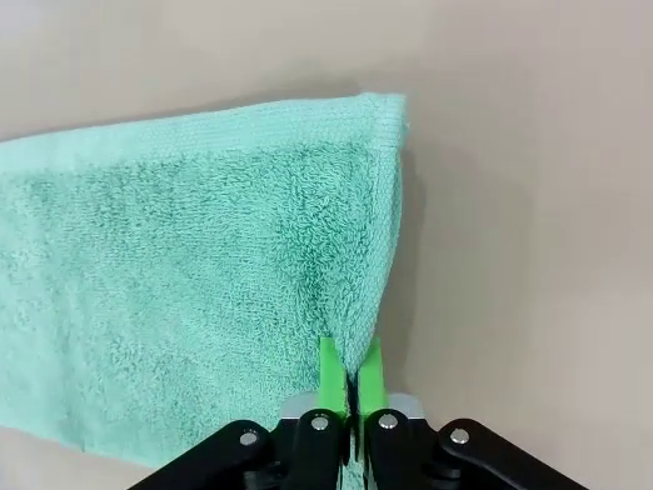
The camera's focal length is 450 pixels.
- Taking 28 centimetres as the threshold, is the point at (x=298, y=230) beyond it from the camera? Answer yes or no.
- no
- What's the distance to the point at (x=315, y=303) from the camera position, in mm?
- The camera is 157 millimetres from the point at (x=315, y=303).
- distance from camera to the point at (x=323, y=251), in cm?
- About 15.1 centimetres.
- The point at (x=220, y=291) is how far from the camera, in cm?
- It's 17.1 centimetres away.
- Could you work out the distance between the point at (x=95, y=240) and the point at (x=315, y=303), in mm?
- Straight line: 101 millimetres.
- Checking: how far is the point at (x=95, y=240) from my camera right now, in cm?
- About 17.9 centimetres.
